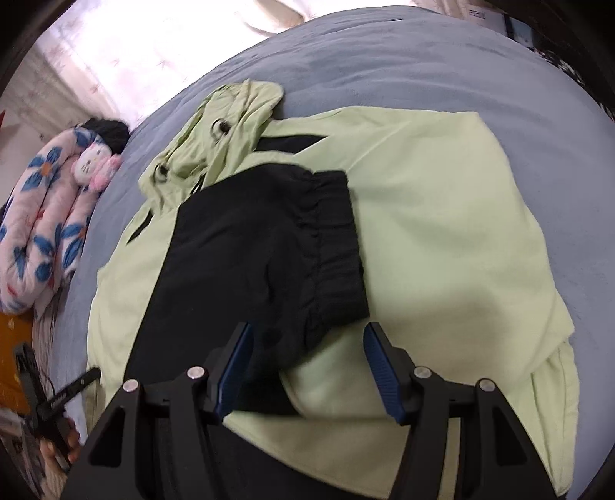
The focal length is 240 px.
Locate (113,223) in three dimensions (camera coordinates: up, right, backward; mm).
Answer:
(93, -436, -389)

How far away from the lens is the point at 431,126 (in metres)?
0.153

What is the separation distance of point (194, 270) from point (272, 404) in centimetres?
11.6

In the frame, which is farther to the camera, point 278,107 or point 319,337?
point 278,107

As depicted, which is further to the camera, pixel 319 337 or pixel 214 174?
pixel 214 174

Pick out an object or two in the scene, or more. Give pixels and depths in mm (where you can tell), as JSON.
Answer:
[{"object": "light green hooded jacket", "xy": [442, 230], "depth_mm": 120}, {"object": "hood", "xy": [231, 126], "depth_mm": 241}, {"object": "pink-and-white plush toy", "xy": [96, 165]}, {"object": "floral quilt", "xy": [46, 230]}, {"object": "gathered cuff", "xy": [334, 249], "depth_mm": 139}]

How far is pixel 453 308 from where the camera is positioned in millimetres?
101

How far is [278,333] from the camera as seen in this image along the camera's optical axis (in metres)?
0.130

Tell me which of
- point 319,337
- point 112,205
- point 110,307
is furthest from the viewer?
point 112,205

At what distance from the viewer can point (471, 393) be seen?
6.1cm

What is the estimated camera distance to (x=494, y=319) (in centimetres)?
8.7

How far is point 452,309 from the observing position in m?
0.101

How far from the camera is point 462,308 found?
99 mm

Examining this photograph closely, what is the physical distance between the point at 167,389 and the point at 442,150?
0.209 m

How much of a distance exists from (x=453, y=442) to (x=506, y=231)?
11.5cm

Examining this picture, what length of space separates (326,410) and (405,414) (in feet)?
0.204

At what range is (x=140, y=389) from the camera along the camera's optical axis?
0.059m

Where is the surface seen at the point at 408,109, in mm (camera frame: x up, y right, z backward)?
(159, 101, -187)
